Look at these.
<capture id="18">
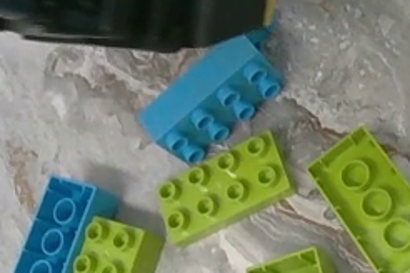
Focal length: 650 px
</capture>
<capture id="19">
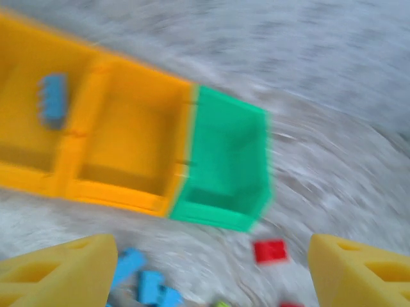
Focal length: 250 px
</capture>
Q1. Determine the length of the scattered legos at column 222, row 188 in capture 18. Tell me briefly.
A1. 2.4 inches.

